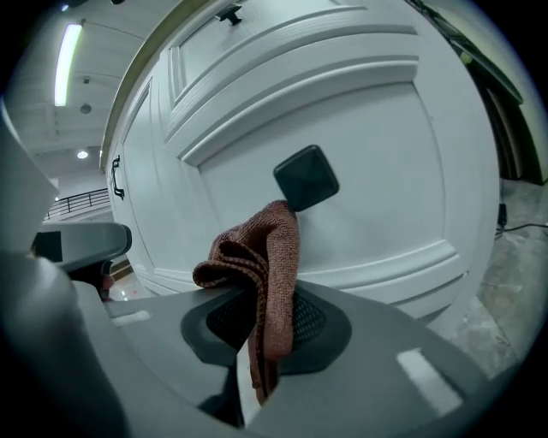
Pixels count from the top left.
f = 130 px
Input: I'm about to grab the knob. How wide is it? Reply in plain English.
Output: That'd be about 3.1 cm.
